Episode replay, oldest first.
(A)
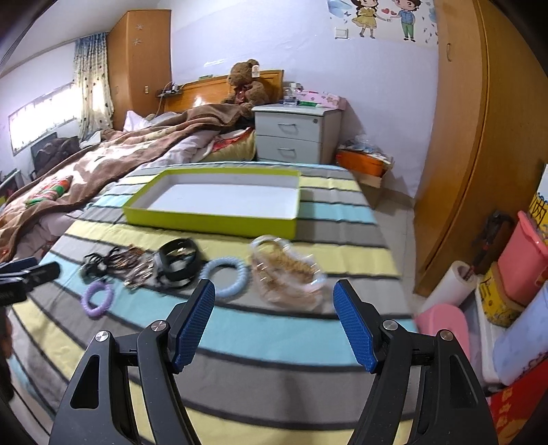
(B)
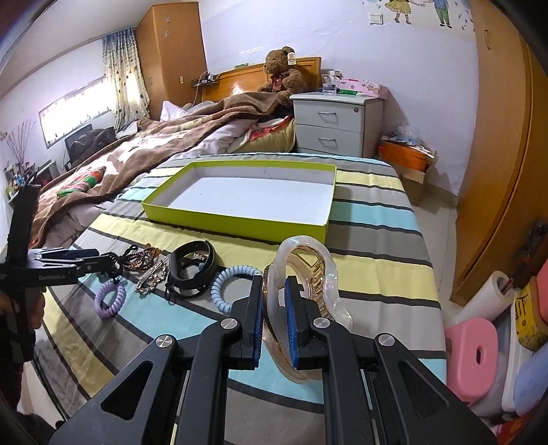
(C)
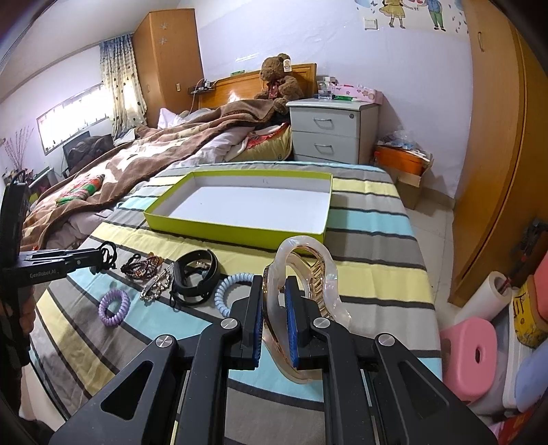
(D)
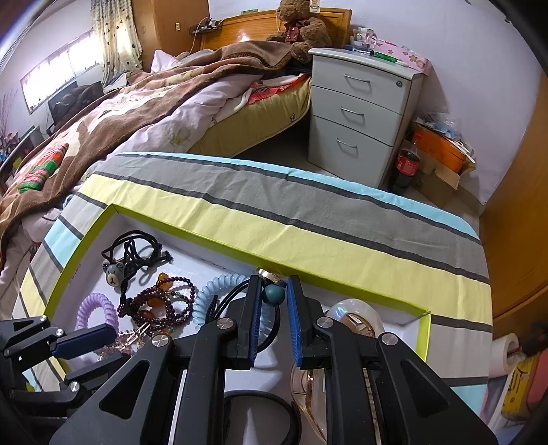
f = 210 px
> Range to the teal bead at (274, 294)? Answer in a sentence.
In this image, the depth of the teal bead at (274, 294) is roughly 115 millimetres.
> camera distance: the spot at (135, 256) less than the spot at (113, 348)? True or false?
false
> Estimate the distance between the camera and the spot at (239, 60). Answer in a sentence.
The spot at (239, 60) sits 641 millimetres from the camera.
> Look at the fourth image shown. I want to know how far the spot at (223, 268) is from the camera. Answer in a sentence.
Seen from the camera, the spot at (223, 268) lies at a depth of 153 millimetres.
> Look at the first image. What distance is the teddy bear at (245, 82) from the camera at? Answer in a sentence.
The depth of the teddy bear at (245, 82) is 1104 millimetres.
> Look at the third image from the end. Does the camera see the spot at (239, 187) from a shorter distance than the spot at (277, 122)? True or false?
true
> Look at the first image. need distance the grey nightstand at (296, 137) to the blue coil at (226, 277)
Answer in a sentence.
Going straight from the grey nightstand at (296, 137) to the blue coil at (226, 277) covers 972 millimetres.
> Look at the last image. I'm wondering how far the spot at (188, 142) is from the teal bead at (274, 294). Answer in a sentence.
Taking depth into account, the teal bead at (274, 294) and the spot at (188, 142) are 534 millimetres apart.
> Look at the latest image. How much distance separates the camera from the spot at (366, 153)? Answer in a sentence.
The distance between the lens and the spot at (366, 153) is 764 millimetres.
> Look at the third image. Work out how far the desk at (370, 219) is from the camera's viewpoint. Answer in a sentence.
From the lens, the desk at (370, 219) is about 274 millimetres away.
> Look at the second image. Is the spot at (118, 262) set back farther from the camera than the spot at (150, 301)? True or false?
true
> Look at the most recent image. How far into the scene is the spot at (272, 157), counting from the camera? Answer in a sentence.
The image puts the spot at (272, 157) at a depth of 1011 millimetres.
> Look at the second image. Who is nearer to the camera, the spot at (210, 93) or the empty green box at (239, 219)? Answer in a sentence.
Between the spot at (210, 93) and the empty green box at (239, 219), the one more in the foreground is the empty green box at (239, 219).
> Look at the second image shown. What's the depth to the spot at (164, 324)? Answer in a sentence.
The distance between the lens and the spot at (164, 324) is 169 millimetres.
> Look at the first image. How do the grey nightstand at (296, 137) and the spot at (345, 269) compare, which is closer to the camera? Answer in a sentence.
Comparing how far the grey nightstand at (296, 137) and the spot at (345, 269) are from the camera, the nearer is the spot at (345, 269).
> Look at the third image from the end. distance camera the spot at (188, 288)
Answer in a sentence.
Relative to the camera, the spot at (188, 288) sits at a depth of 189 millimetres.
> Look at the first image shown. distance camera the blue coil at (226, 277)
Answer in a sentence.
In camera coordinates, the blue coil at (226, 277) has a depth of 220 millimetres.
